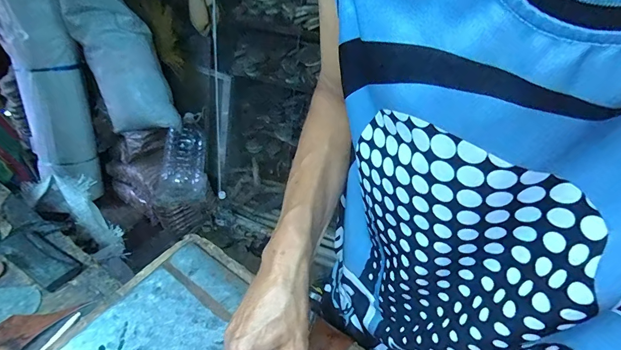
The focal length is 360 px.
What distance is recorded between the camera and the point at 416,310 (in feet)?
1.023

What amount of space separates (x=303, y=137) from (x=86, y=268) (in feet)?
1.308

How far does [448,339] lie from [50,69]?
1981 mm

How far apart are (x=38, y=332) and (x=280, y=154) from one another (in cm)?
146.1

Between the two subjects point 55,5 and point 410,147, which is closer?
point 410,147

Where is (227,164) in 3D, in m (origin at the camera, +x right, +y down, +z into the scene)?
(-0.448, -0.054, 1.894)

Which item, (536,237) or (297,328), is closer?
(536,237)

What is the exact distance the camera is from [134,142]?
174.9 centimetres

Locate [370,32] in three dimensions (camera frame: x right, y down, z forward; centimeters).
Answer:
(3.3, -8.1, 21.0)

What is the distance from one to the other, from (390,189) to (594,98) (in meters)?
0.124

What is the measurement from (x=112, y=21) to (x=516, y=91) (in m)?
1.855

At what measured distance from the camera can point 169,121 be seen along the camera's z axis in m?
1.789

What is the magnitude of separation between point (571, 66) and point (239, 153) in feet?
6.109

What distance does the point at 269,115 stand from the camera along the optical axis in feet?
5.729

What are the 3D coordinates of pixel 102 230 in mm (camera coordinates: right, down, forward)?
(-541, 143, 895)

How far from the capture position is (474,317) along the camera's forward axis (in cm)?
24.7

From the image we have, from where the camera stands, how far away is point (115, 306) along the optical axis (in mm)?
430

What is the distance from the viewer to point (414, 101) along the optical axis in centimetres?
20.2

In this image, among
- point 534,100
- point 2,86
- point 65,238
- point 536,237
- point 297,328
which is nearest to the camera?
point 534,100

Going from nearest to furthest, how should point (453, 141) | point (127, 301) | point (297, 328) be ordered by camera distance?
point (453, 141) < point (297, 328) < point (127, 301)

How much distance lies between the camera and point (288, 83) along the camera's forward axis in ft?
5.187

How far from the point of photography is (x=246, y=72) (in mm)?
1586

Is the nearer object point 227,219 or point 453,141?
point 453,141
